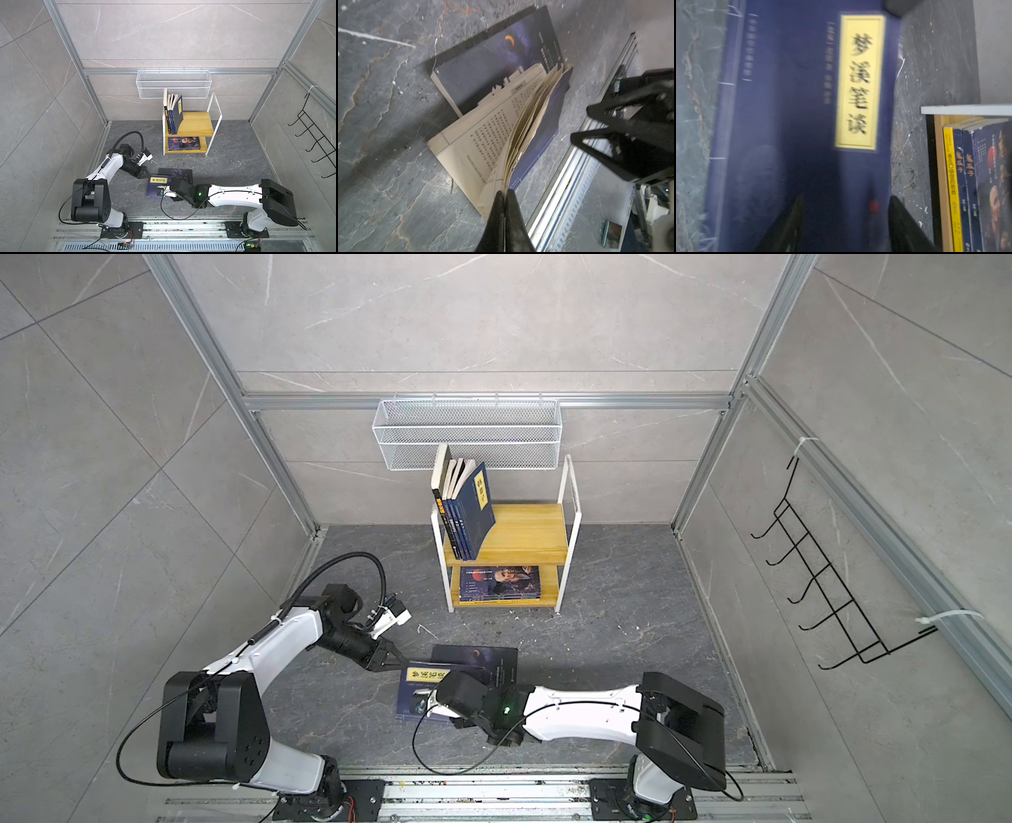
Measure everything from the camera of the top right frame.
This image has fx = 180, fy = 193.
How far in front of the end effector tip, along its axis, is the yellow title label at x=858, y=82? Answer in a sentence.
In the gripper's forward direction, the gap from the tips to the yellow title label at x=858, y=82 measures 40 mm.
